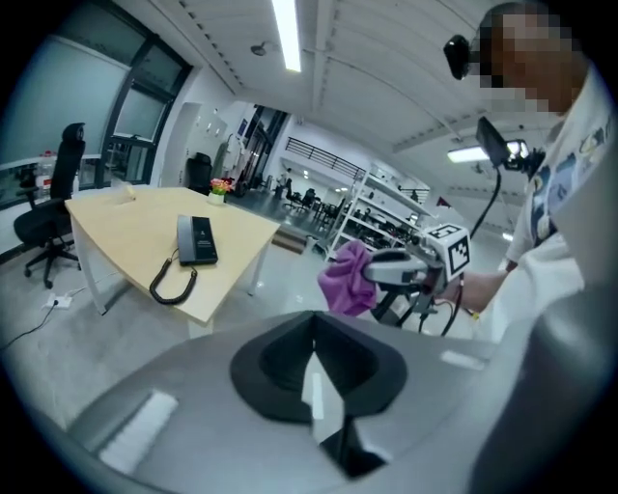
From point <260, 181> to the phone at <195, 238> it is sixteen feet.
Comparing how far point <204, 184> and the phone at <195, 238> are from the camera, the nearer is the phone at <195, 238>.
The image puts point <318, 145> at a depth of fourteen feet.
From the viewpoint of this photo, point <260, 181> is fifteen feet away.
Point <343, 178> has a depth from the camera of fourteen feet.
